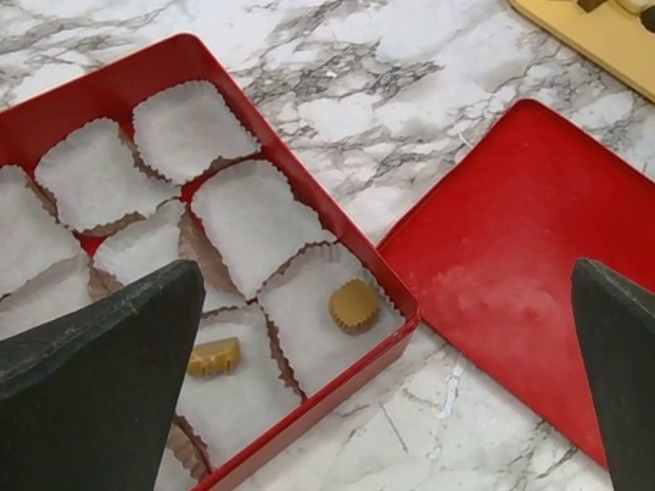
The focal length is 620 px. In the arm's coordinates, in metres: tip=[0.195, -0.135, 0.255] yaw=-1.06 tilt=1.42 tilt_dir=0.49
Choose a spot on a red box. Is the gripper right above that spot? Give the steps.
Red box: pixel (9, 139)
Spot straight below the gripper: (341, 448)
Offset right in the image ~ -0.215 m
Offset up in the image ~ 0.165 m
Image right, in the arm's axes = (cos(yaw), sin(yaw)) = (cos(-1.06), sin(-1.06)) = (0.489, -0.872)
Image up, in the arm's axes = (-sin(yaw), cos(yaw)) = (0.872, 0.489)
Move = offset right * image right + offset up * image up = -0.215 * (0.489, -0.872) + 0.165 * (0.872, 0.489) = (0.039, 0.268) m
New position = tip + move = (0.195, -0.135) + (0.039, 0.268) = (0.234, 0.133) m
Distance to move = sqrt(0.039**2 + 0.268**2) = 0.271 m
Lined up (within 0.02 m)? 0.271 >= 0.02, so no
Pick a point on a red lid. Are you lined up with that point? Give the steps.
Red lid: pixel (542, 204)
Spot straight below the gripper: (341, 448)
Offset right in the image ~ 0.136 m
Offset up in the image ~ 0.170 m
Image right, in the arm's axes = (cos(yaw), sin(yaw)) = (cos(-1.06), sin(-1.06)) = (0.489, -0.872)
Image up, in the arm's axes = (-sin(yaw), cos(yaw)) = (0.872, 0.489)
Move = offset right * image right + offset up * image up = 0.136 * (0.489, -0.872) + 0.170 * (0.872, 0.489) = (0.215, -0.035) m
New position = tip + move = (0.195, -0.135) + (0.215, -0.035) = (0.410, -0.170) m
Distance to move = sqrt(0.215**2 + (-0.035)**2) = 0.218 m
Lined up (within 0.02 m)? 0.218 >= 0.02, so no
